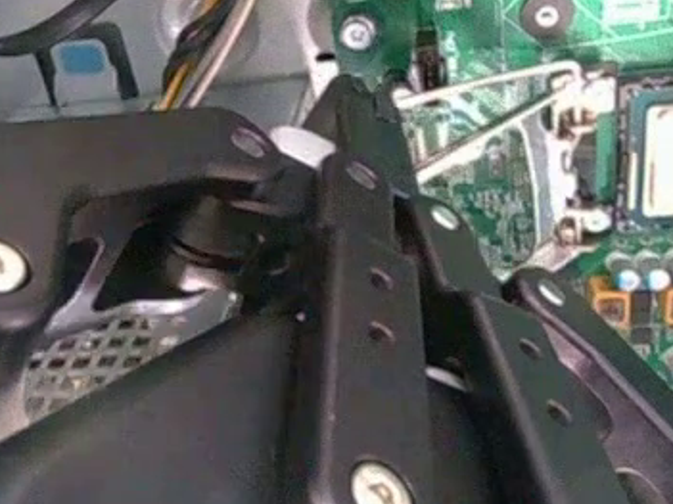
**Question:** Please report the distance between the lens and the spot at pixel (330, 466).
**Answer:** About 6.6 cm

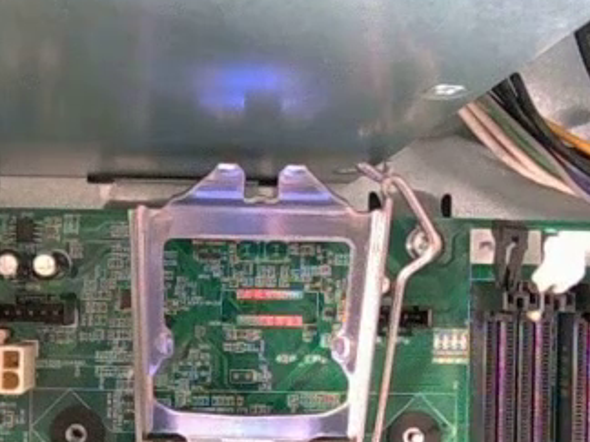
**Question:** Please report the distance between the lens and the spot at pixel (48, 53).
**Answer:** About 8.2 cm

